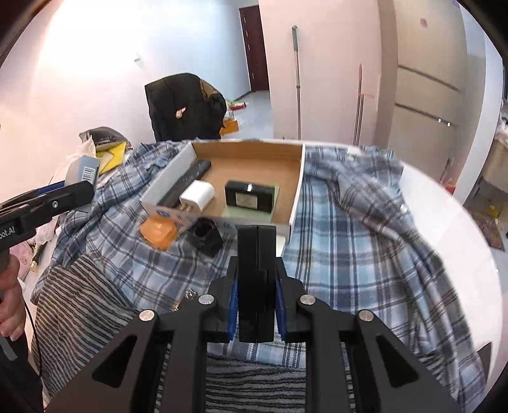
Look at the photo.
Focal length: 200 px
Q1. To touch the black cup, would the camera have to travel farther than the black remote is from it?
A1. No.

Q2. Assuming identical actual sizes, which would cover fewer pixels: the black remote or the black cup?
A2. The black remote.

